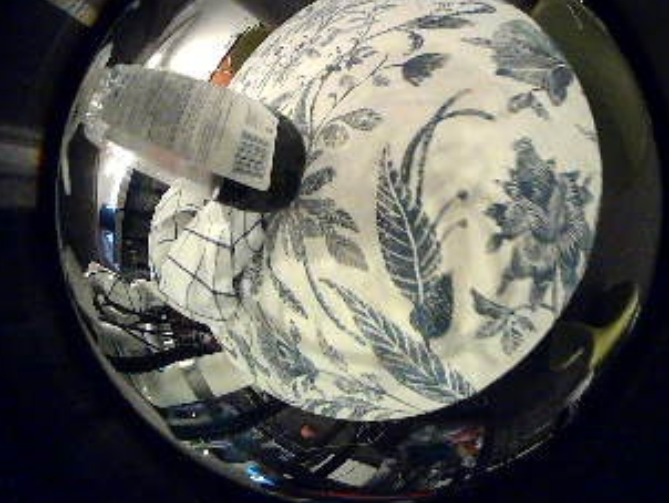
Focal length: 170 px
What's the camera depth reading for point (328, 251), in millimeters?
=> The camera is 113 millimetres from point (328, 251).
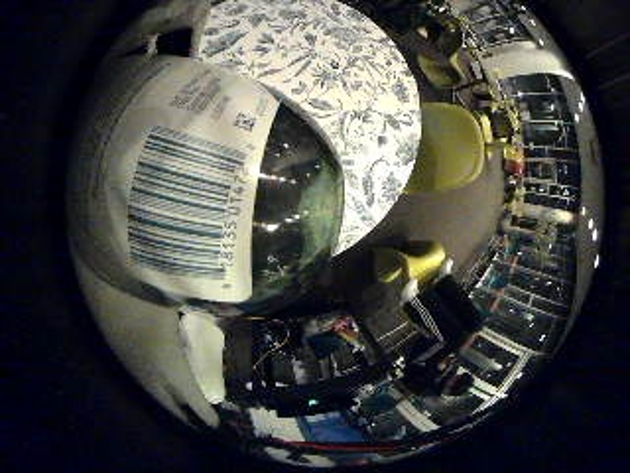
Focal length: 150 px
What's the camera depth reading for the yellow chair at (449, 148), in millimeters?
=> The camera is 569 millimetres from the yellow chair at (449, 148).
